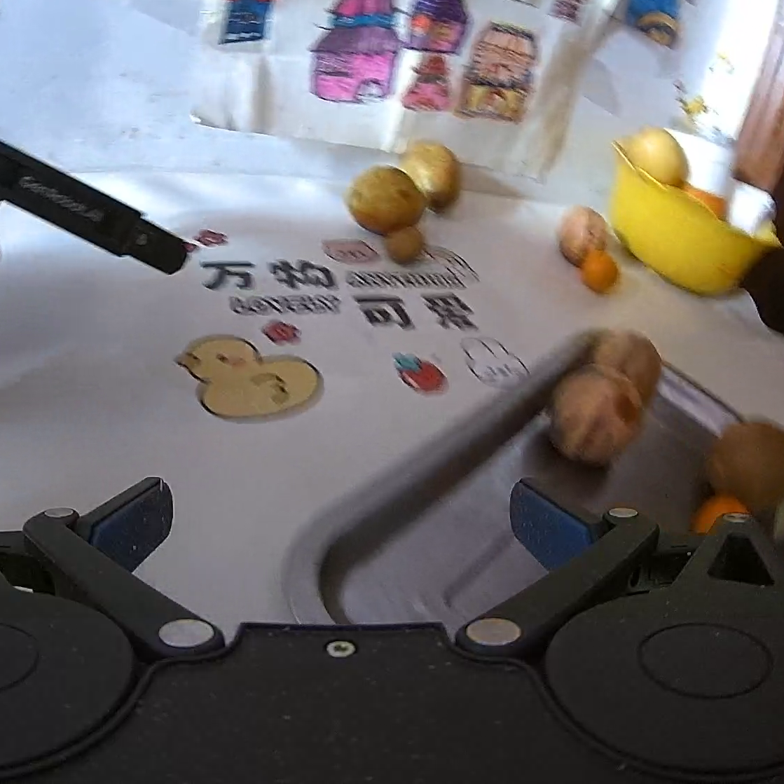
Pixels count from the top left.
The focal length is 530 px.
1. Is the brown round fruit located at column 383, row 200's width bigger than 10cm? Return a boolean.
False
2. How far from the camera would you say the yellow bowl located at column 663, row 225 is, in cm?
Looks like 41.5cm.
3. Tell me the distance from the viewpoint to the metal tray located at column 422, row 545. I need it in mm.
Depth: 201mm.
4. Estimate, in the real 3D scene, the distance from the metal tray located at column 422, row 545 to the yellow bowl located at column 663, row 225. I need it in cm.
39.7cm
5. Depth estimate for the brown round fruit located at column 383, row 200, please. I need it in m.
It's about 0.364m away.
